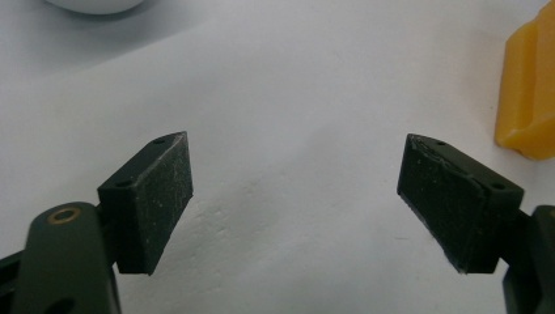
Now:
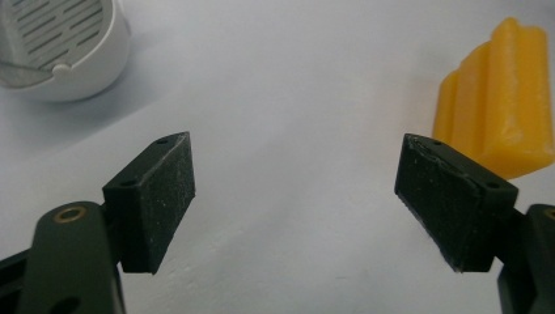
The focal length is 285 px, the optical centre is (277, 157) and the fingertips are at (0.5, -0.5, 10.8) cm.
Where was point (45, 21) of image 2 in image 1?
out of view
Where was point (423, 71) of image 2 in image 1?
[486, 24]
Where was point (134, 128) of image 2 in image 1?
[159, 56]
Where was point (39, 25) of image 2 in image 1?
out of view
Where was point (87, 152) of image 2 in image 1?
[104, 76]
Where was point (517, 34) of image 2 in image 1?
out of view
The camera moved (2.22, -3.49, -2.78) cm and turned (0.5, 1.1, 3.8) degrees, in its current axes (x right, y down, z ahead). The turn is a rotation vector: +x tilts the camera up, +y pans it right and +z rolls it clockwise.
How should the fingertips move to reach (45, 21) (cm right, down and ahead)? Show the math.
In image 1: out of view, so can't triangulate
Estimated depth ≈ 18.8 cm
Right of the camera ≈ -15.5 cm
Down from the camera ≈ -9.0 cm
Offset = (right, down, depth) − fingertips = (-15.5, -9.0, 18.8) − (0.5, -0.5, 10.8) = (-16.0, -8.5, 8.0) cm
Between the fingers? no
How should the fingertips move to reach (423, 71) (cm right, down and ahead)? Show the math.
In image 1: (486, 24)
Lens distortion: small
Without the rotation = (486, 24) rotated by (-0.5, -1.1, -3.8) degrees = (468, 16)
Parallax in y = 16 − 71 = -55 px
Pixels from centre = 16 − 157 = -141 px
Depth = (focal length × move down − pixels from centre × move ahead) / parallax = (285 × (-3.49) − (-141) × (-2.78)) / (-55) = (-994.65 − 391.98) / (-55) = -1386.63 / (-55) = 25.2 cm
Right of the camera = (x − centre x) × depth / focal length = (423 − 277) × 25.2 / 285 = 12.9 cm
Down from the camera = (y − centre y) × depth / focal length = (71 − 157) × 25.2 / 285 = -7.6 cm
Offset = (right, down, depth) − fingertips = (12.9, -7.6, 25.2) − (0.5, -0.5, 10.8) = (12.4, -7.1, 14.4) cm
Between the fingers? no
